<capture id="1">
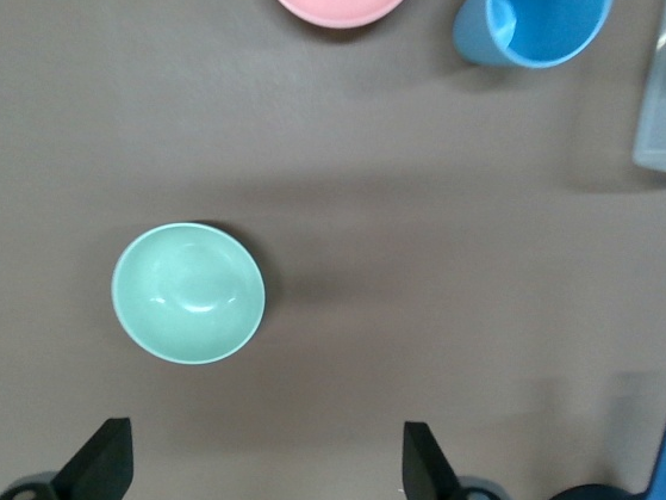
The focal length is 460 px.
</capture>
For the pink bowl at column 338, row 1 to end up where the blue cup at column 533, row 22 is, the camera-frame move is 16.1 centimeters to the right, 1.6 centimeters down and 0.0 centimeters forward.
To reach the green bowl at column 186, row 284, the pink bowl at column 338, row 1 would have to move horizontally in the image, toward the left.
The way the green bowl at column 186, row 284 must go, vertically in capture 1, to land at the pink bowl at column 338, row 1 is up.
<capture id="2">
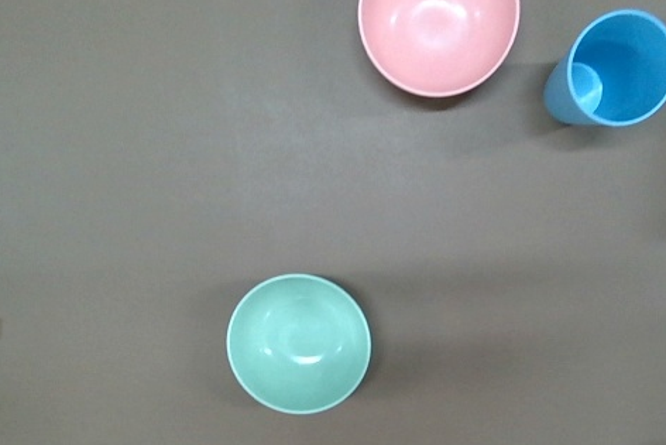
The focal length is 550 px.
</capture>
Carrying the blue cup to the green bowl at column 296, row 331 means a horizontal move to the left in the frame.
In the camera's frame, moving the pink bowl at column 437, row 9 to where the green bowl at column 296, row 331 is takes 13.5 centimeters to the left, 29.7 centimeters down and 6.5 centimeters forward.
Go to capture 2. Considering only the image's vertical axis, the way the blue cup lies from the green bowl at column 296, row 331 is up.
